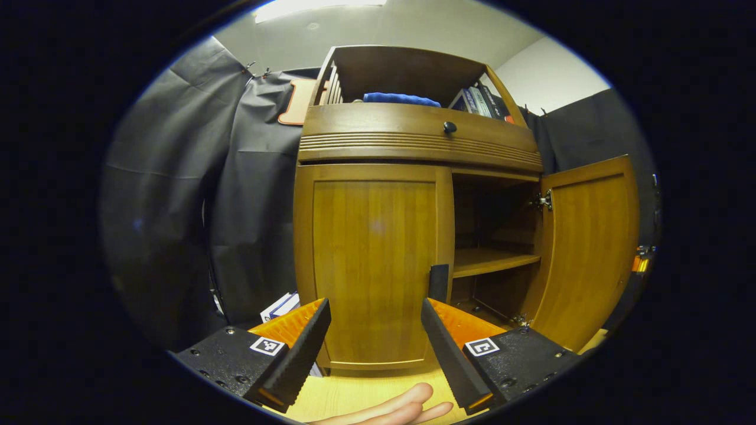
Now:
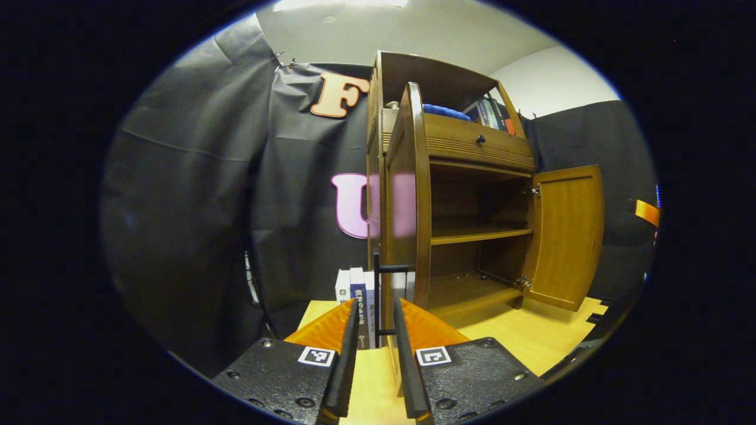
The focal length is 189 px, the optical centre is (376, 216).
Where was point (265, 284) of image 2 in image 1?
[226, 297]
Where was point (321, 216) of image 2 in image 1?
[283, 234]
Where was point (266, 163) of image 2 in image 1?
[226, 178]
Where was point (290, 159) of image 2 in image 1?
[250, 173]
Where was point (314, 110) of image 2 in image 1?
[281, 119]
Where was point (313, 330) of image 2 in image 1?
on the gripper
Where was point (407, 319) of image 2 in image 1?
on the gripper
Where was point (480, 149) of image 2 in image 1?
[450, 141]
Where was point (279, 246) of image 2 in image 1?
[237, 262]
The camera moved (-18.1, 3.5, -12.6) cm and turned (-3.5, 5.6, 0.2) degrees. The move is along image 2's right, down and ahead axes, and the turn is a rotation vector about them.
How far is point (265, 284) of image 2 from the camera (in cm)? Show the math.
Match in image 1: (226, 297)
Lens distortion: too large to triangulate
Estimated depth ≈ 53.8 cm
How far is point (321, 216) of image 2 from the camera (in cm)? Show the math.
Match in image 1: (283, 234)
Lens distortion: too large to triangulate
Estimated depth ≈ 72.3 cm
